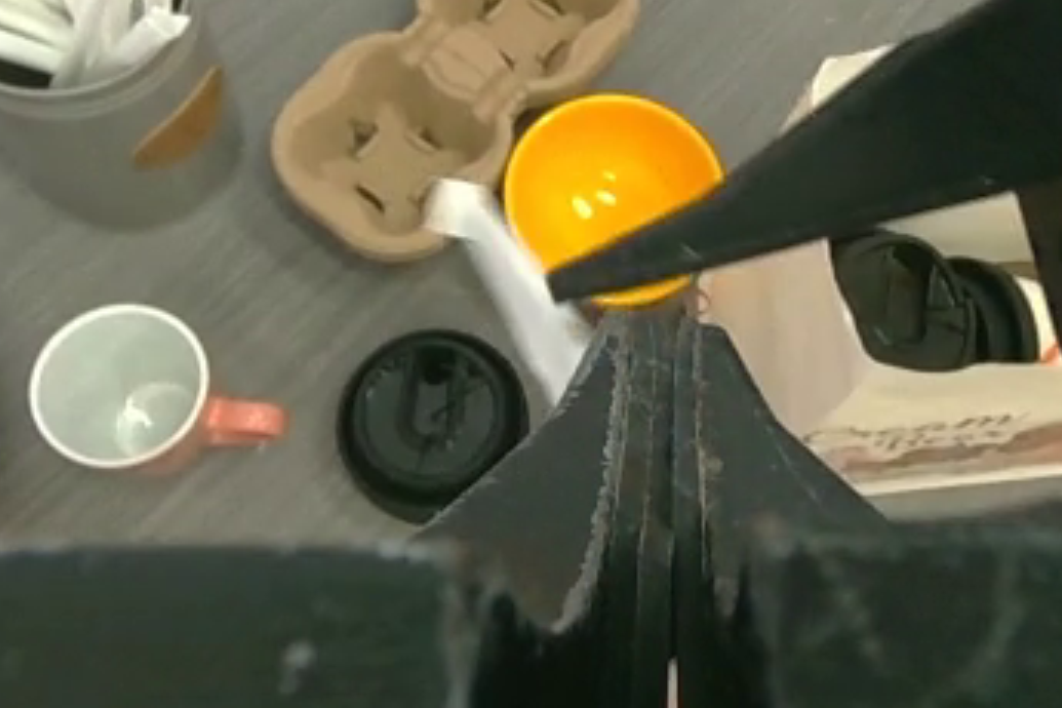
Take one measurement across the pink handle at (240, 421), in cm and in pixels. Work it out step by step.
Real span ~ 3.3 cm
Opposite edges: (204, 421), (284, 421)
Span in pixels = 284 - 204 = 80 px
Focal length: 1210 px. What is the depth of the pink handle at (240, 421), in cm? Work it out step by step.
Distance = focal length * real span / span in pixels = 1210 * 3.3 / 80 = 49.9 cm
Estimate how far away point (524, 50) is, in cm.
67.5
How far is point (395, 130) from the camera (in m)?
0.64
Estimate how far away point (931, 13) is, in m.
0.76
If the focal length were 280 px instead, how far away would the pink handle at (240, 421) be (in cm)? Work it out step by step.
Distance = focal length * real span / span in pixels = 280 * 3.3 / 80 = 11.6 cm
